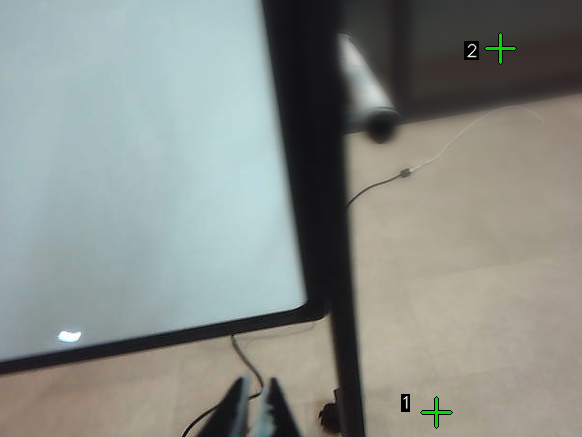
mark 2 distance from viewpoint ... 1854 millimetres
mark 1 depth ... 943 millimetres
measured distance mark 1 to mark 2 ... 1586 millimetres
